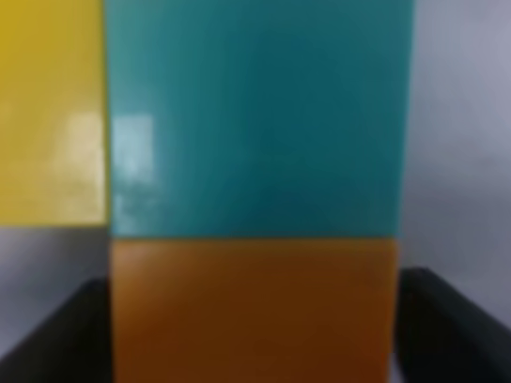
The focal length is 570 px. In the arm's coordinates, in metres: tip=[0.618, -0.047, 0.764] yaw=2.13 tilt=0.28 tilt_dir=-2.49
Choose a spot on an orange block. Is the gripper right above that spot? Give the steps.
Orange block: pixel (255, 308)
Where the gripper would land: (244, 300)
Gap right in the picture ≈ 0.001 m
Gap up in the picture ≈ 0.008 m
Picture right, in the arm's axes = (cos(yaw), sin(yaw)) = (cos(2.13), sin(2.13)) = (-0.531, 0.848)
Picture up, in the arm's axes = (-sin(yaw), cos(yaw)) = (-0.848, -0.531)
Move = gap right × picture right + gap up × picture up = 0.001 × (-0.531, 0.848) + 0.008 × (-0.848, -0.531) = (-0.007, -0.003) m
Goal = tip + move = (0.618, -0.047) + (-0.007, -0.003) = (0.611, -0.050) m
Distance to move = √((-0.007)² + (-0.003)²) = 0.008 m
Lined up (within 0.02 m)? 0.008 < 0.02, so yes
